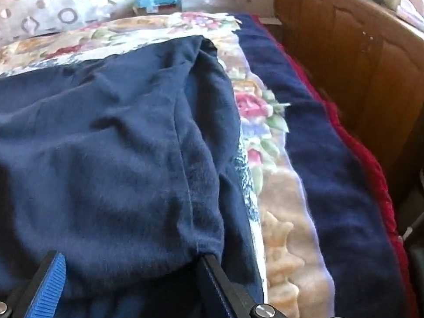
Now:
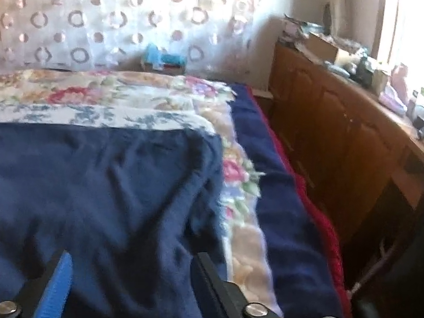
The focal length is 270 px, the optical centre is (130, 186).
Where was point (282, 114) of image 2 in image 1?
[294, 39]
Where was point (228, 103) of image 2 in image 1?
[234, 32]
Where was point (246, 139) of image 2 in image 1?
[261, 68]
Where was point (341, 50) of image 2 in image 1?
out of view
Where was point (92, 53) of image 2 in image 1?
[80, 11]
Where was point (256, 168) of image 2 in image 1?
[278, 99]
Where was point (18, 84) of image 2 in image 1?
[5, 59]
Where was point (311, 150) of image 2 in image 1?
[333, 75]
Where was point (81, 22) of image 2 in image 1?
out of view
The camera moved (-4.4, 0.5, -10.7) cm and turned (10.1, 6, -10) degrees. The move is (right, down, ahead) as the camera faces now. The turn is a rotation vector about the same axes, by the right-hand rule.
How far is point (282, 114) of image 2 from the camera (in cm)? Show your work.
Match in image 1: (294, 39)
Lens distortion: too large to triangulate
Depth ~ 172.2 cm
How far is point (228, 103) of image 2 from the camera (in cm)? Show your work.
Match in image 1: (234, 32)
Lens distortion: too large to triangulate
Depth ~ 116.4 cm
